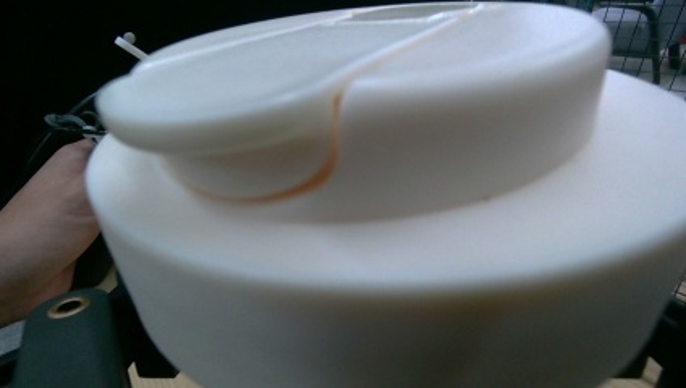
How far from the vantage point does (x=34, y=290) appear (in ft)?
0.686

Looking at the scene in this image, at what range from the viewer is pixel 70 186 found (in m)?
0.207

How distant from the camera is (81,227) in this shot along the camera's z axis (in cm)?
20.5

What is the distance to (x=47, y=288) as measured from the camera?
0.701 ft
